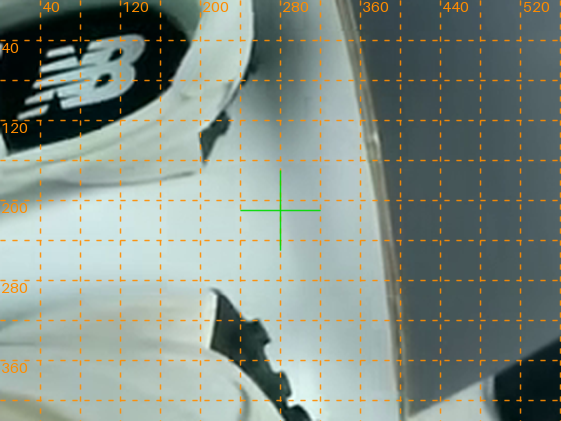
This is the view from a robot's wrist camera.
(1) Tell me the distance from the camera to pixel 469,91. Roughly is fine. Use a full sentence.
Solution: In this image, the depth of pixel 469,91 is roughly 0.28 m.
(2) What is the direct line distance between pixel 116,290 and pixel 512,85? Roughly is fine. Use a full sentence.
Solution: The actual distance between pixel 116,290 and pixel 512,85 is close to 0.31 m.
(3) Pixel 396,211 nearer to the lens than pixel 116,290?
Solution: no
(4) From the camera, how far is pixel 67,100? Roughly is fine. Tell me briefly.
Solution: The image puts pixel 67,100 at a depth of 0.17 m.
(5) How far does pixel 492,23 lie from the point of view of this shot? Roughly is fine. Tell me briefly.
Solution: Pixel 492,23 lies at roughly 0.29 m from the camera.
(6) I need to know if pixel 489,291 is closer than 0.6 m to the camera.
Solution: yes
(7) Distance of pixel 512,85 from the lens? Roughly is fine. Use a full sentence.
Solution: From the viewpoint of this photo, pixel 512,85 is 0.30 m away.
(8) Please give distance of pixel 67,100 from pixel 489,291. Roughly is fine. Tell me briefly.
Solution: The estimated distance from pixel 489,291 to pixel 67,100 is 0.30 m.
